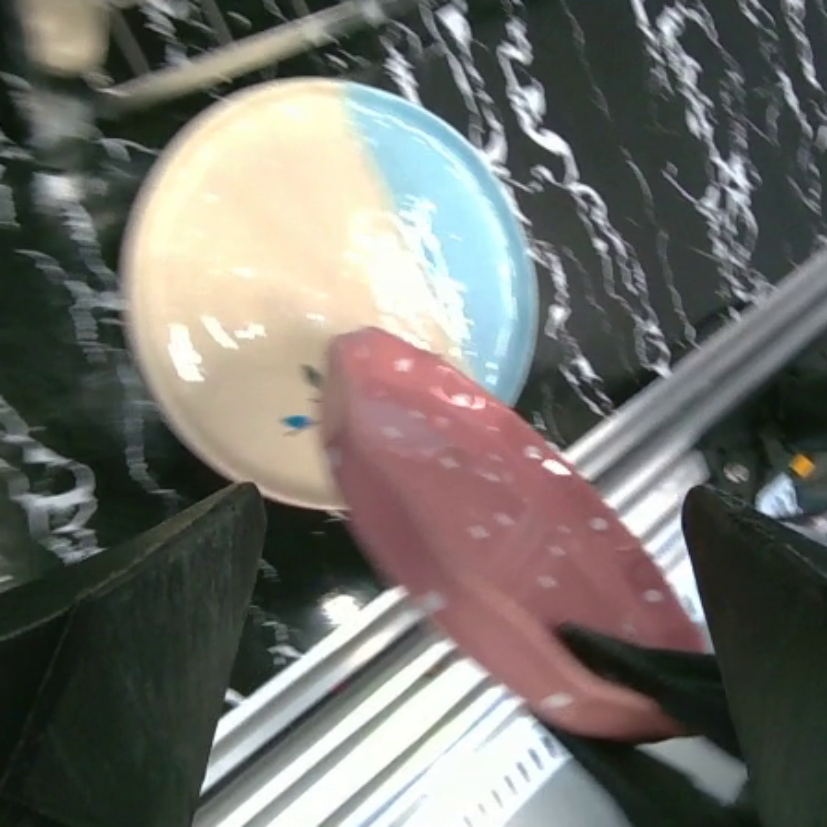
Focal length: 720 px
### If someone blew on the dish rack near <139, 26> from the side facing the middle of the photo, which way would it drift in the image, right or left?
left

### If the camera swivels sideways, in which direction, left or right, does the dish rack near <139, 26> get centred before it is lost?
left

